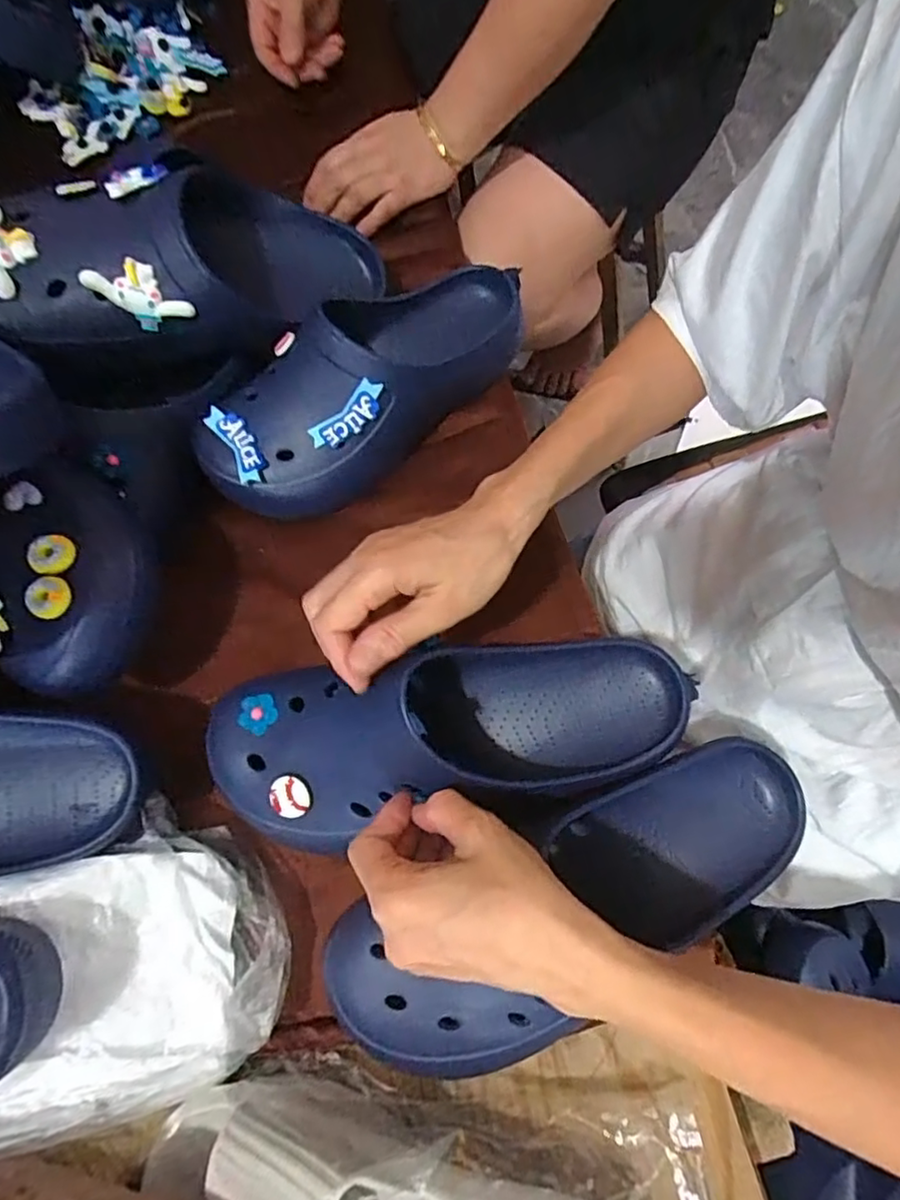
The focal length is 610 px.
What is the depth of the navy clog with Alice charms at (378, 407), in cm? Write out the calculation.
Edge pixels: (239, 507), (515, 271)
True size: about 27.4 cm
Size in the image = sqrt((515 - 239)^2 + (507 - 271)^2) = 363 px
Distance from the camera = focal length * true size / size in the image = 610 * 27.4 / 363 = 46.0 cm
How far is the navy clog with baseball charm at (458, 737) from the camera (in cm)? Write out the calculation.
Edge pixels: (216, 786), (682, 670)
True size: about 29.3 cm
Size in the image = sqrt((682 - 216)^2 + (786 - 670)^2) = 480 px
Distance from the camera = focal length * true size / size in the image = 610 * 29.3 / 480 = 37.2 cm
